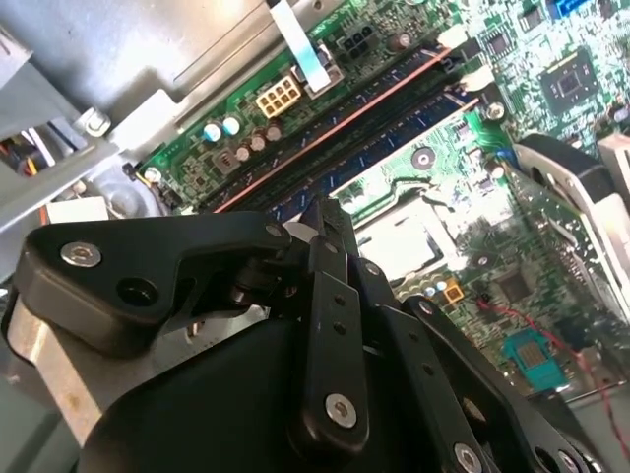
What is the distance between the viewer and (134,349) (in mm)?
67

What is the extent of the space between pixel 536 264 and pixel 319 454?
0.22 m

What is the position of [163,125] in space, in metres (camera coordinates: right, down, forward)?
(-0.077, -0.056, 0.199)

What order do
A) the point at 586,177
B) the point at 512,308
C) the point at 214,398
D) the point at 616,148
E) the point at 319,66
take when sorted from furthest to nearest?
1. the point at 512,308
2. the point at 616,148
3. the point at 319,66
4. the point at 586,177
5. the point at 214,398

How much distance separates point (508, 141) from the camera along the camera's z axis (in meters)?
0.19

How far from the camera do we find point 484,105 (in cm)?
18.4

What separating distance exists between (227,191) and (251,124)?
0.113 ft

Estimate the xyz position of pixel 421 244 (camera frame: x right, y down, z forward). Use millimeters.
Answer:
(60, 5, 217)

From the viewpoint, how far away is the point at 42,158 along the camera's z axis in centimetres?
18.3

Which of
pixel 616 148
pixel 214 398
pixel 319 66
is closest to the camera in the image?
pixel 214 398

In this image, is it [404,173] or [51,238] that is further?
[404,173]

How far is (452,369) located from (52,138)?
0.20 m

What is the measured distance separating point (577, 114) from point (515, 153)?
0.04 meters

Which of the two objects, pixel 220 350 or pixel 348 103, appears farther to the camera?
pixel 348 103

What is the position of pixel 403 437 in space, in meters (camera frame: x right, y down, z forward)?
(0.016, 0.037, 0.071)

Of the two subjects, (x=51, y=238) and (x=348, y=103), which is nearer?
(x=51, y=238)

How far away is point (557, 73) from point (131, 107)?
20.8 centimetres

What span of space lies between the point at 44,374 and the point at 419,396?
2.62 inches

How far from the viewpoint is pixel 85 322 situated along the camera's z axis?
0.06 meters

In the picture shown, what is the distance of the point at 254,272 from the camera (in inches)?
4.17

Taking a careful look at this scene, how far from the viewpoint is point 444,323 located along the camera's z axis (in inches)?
4.38

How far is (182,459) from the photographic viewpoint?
52 millimetres

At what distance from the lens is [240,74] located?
18.7cm
